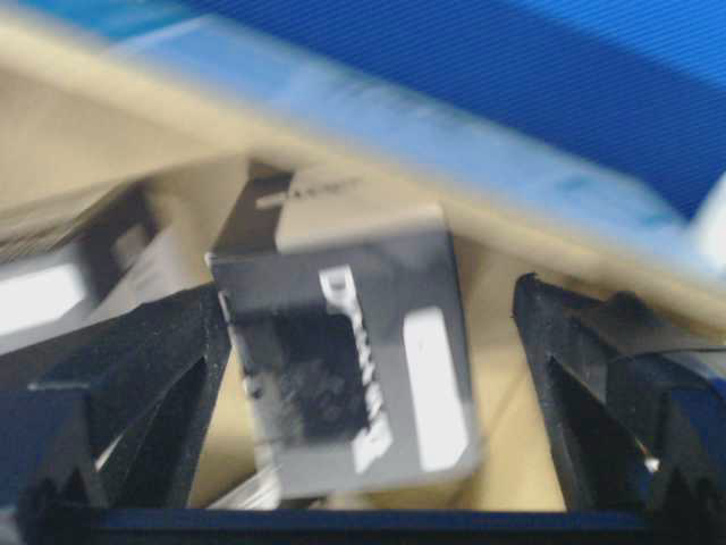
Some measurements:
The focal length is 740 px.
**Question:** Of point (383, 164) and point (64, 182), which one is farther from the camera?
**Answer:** Point (64, 182)

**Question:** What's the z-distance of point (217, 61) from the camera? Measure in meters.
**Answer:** About 0.143 m

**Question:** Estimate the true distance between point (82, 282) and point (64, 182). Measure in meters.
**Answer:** About 0.052 m

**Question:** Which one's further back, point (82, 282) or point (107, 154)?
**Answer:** Point (107, 154)

